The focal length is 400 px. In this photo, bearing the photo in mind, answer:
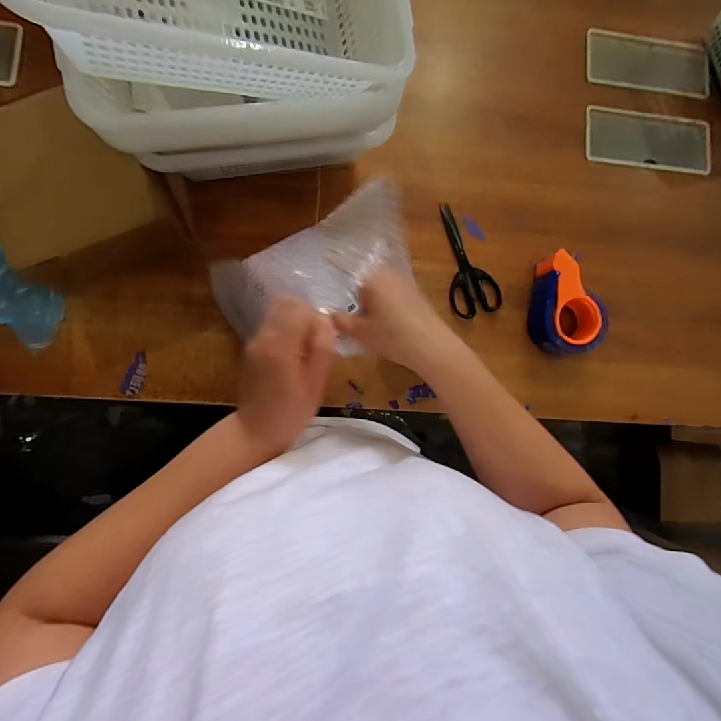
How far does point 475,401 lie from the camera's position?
1.164 feet

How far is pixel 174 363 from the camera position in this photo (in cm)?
60.8

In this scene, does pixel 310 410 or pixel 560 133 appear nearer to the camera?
pixel 310 410

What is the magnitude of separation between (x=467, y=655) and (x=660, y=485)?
1561 millimetres

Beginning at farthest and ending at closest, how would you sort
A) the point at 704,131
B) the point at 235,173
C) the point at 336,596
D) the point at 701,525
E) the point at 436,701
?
the point at 701,525
the point at 704,131
the point at 235,173
the point at 336,596
the point at 436,701

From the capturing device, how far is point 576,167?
29.37 inches

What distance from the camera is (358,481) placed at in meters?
0.264

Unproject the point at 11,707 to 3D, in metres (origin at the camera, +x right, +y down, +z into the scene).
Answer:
(-0.168, 0.167, 0.190)

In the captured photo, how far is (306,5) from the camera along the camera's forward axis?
46.8cm

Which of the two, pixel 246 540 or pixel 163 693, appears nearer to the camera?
pixel 163 693

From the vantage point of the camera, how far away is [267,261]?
413 millimetres

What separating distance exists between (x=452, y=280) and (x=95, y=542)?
0.578 metres

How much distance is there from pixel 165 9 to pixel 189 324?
0.376 metres

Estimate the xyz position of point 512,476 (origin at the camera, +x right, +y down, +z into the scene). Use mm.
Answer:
(134, 103, 348)

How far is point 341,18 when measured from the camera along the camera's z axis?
0.463m

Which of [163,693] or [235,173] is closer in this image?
[163,693]

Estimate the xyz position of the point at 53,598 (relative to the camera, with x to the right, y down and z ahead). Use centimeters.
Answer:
(-20.7, 16.0, 26.6)

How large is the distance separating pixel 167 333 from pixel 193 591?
500mm

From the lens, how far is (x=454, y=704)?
15.5 cm

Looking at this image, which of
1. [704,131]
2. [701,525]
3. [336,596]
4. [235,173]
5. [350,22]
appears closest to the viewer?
[336,596]

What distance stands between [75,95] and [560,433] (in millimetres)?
1595

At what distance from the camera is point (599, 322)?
629 mm

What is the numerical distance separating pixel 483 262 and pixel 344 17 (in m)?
0.389
